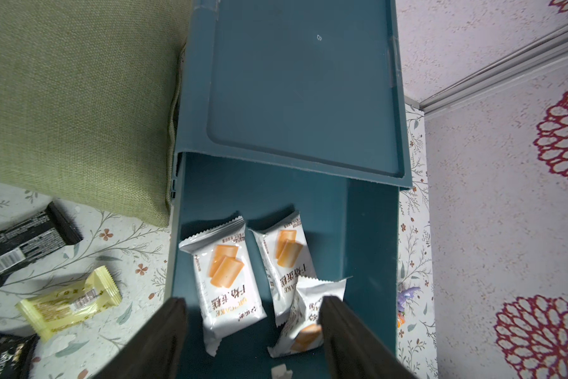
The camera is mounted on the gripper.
Measuring how far the white packet located at <232, 309> is from the black packet located at <13, 248>, with the tape's end hooked on the black packet located at <13, 248>, which way does the tape run across the photo: right or left?
Right.
Suppose the image is mirrored top-to-bottom; is the white packet located at <232, 309> then positioned lower in it than the black packet located at <13, 248>?
No.
Counting pixel rows from the top of the image, which of the white packet located at <232, 309> or the black packet located at <13, 248> has the higher row index?
The white packet.
Rotate the picture 270 degrees clockwise. Does the black packet located at <13, 248> end up below or above the white packet located at <232, 309>?
Below.
